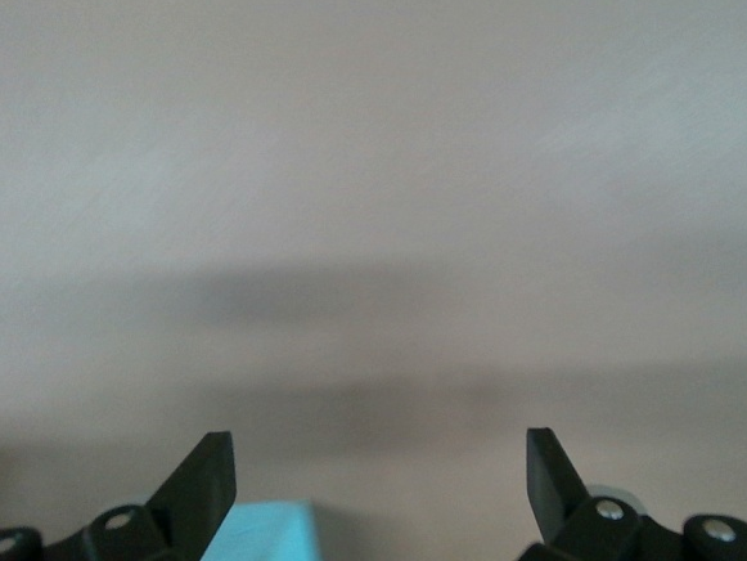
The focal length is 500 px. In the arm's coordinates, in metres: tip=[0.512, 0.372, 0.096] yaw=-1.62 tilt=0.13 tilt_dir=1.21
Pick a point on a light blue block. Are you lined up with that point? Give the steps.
Light blue block: at (259, 532)
Spot straight below the gripper: (415, 354)
Offset right in the picture ≈ -0.082 m
Offset up in the picture ≈ -0.090 m
Picture right, in the arm's axes = (cos(yaw), sin(yaw)) = (cos(-1.62), sin(-1.62)) = (-0.049, -0.999)
Picture up, in the arm's axes = (-sin(yaw), cos(yaw)) = (0.999, -0.049)
Move = offset right × picture right + offset up × picture up = -0.082 × (-0.049, -0.999) + (-0.090) × (0.999, -0.049) = (-0.086, 0.086) m
New position = tip + move = (0.512, 0.372) + (-0.086, 0.086) = (0.426, 0.458) m
Distance to move = √((-0.086)² + 0.086²) = 0.122 m
Lined up (within 0.02 m)? 0.122 ≥ 0.02, so no
